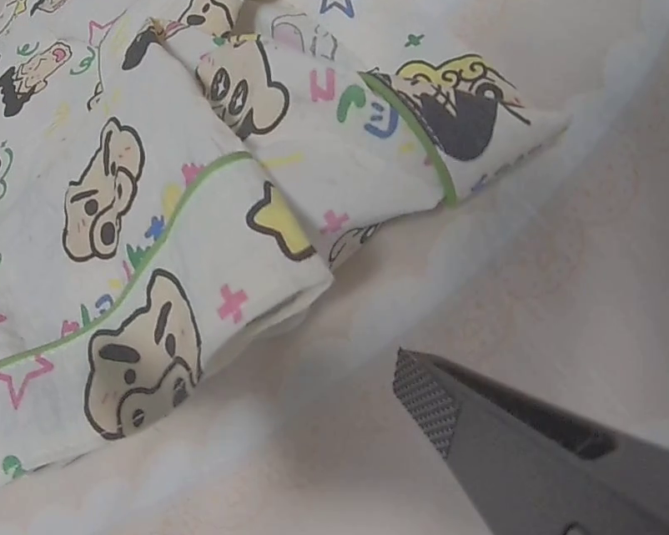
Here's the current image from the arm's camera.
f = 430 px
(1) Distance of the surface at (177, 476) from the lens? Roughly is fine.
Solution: 13 centimetres
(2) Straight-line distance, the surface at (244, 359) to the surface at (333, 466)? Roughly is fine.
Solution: 4 centimetres
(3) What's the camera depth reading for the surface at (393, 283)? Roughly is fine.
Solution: 14 centimetres
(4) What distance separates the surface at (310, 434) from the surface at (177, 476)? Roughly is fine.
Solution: 4 centimetres
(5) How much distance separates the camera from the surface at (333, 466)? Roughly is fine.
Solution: 12 centimetres
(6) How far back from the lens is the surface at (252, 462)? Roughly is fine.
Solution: 13 centimetres
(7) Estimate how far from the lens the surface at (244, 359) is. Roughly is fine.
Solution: 14 centimetres
